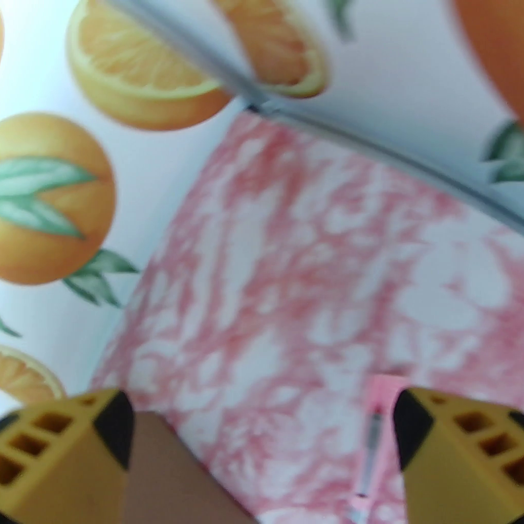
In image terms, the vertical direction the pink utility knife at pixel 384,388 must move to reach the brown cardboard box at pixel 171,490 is down.
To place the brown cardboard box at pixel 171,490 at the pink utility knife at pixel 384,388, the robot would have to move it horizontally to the right in the image.
